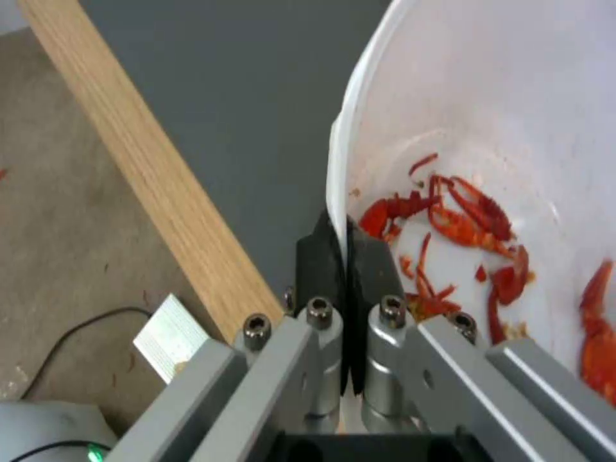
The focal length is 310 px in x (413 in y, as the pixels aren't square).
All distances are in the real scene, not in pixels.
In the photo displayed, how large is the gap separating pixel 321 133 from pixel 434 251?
4.16 inches

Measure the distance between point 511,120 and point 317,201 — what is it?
0.135m

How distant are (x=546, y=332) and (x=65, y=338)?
3.691 feet

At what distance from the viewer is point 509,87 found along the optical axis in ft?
0.643

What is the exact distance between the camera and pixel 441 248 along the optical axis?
0.210m

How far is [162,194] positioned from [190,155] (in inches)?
1.14

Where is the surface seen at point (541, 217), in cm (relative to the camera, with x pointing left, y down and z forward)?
(-15.8, -0.6, 21.0)

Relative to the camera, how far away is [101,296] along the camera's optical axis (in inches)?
36.91

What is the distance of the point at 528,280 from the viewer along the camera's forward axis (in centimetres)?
20.8

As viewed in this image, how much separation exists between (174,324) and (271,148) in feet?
2.605

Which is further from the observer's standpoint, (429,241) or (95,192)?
(95,192)

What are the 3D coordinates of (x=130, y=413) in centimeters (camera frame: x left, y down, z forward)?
(50.1, 38.5, 86.4)

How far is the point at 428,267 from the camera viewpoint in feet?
0.675

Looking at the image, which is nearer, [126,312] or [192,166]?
[192,166]

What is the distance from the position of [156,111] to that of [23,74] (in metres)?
1.307

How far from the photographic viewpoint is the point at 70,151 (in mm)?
1047

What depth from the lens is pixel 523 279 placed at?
8.20 inches

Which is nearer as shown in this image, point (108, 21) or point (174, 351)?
point (108, 21)

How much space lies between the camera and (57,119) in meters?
1.072

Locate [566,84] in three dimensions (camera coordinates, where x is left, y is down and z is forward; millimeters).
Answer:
(-155, -66, 186)

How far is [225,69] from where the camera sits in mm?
248
